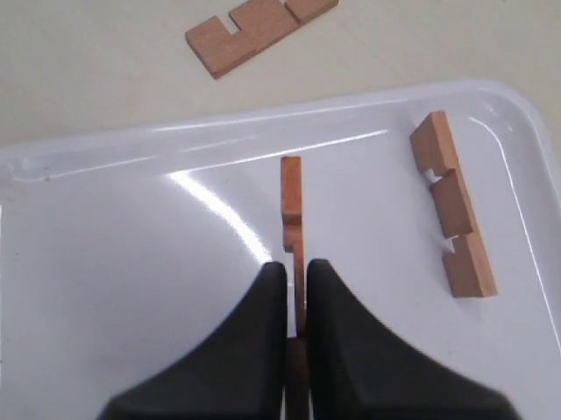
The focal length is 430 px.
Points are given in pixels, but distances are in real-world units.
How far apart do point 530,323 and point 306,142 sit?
0.417 feet

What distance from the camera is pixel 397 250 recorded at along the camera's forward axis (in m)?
0.194

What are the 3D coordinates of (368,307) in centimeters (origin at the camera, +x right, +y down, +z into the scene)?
(3.8, 5.0, 18.6)

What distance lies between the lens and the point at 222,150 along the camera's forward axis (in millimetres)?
196

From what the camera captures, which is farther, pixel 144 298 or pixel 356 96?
pixel 356 96

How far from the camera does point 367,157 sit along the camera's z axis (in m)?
0.202

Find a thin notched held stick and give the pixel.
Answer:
[292,197]

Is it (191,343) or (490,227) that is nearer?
(191,343)

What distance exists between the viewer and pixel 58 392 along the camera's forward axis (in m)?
0.166

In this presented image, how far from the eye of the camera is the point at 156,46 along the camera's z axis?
0.682 ft

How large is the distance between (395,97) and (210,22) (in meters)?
0.097

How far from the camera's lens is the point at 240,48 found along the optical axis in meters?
0.208

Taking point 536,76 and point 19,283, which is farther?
point 536,76

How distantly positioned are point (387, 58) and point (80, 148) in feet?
0.495

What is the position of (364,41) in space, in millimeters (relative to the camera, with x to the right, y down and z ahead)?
(43, -76, 218)

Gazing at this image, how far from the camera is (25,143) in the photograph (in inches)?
7.38

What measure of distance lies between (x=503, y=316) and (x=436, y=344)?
0.033 metres

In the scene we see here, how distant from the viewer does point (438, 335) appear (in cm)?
18.6
